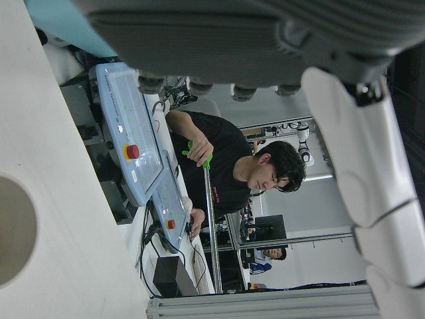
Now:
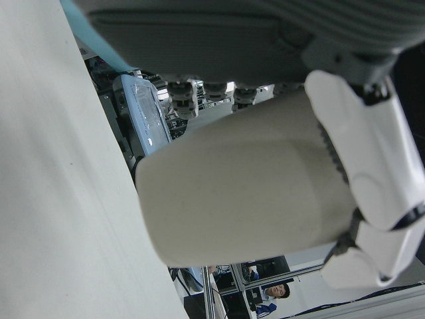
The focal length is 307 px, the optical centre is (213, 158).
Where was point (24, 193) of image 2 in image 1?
out of view
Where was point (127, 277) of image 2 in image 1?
[71, 253]
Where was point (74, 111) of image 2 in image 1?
[30, 116]
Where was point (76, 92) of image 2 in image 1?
[35, 96]
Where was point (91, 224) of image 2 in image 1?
[36, 213]
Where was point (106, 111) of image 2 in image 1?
[80, 98]
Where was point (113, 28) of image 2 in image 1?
on the gripper
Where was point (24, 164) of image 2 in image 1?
out of view
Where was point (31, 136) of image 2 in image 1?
out of view
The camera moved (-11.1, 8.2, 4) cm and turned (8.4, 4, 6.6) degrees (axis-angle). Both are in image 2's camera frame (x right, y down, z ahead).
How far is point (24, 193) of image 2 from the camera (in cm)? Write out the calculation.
In image 1: out of view, so can't triangulate
Depth by eye ≈ 22.9 cm
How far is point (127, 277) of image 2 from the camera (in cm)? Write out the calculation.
In image 1: (71, 253)
Lens distortion: small
Without the rotation = (71, 253) rotated by (-8.4, -4, -6.6) degrees = (50, 329)
Parallax in x = 50 − 127 = -77 px
Pixels from centre = 50 − 213 = -163 px
Depth = (focal length × move right − pixels from centre × move ahead) / parallax = (307 × (-11.1) − (-163) × 4) / (-77) = (-3407.7 − (-652)) / (-77) = -2755.7 / (-77) = 35.8 cm
